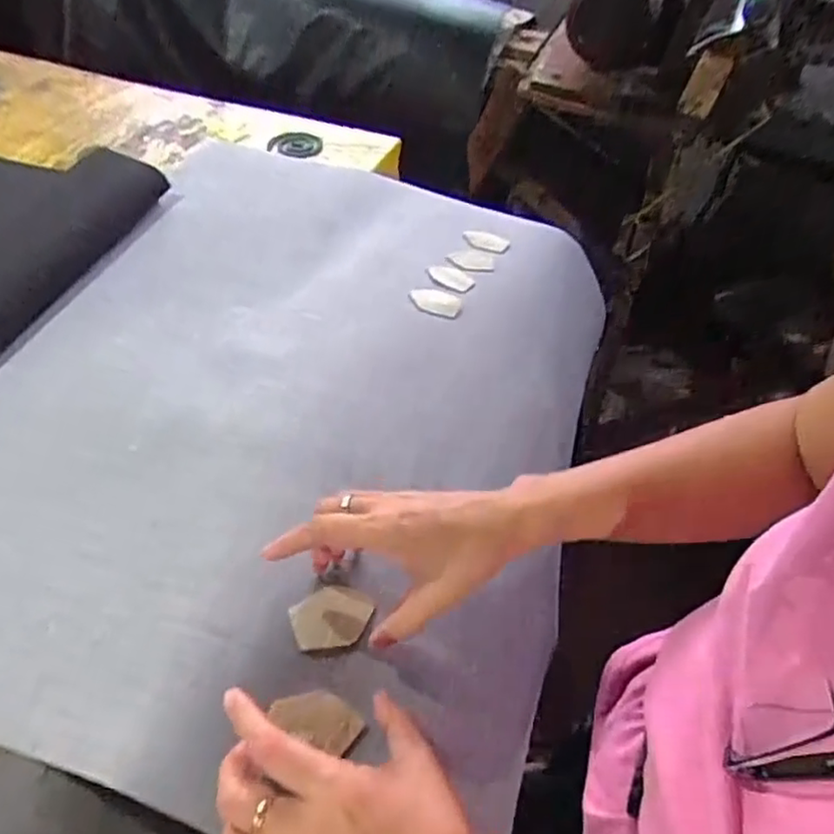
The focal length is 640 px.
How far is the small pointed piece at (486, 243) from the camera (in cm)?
77.7
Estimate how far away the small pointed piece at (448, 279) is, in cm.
70.4
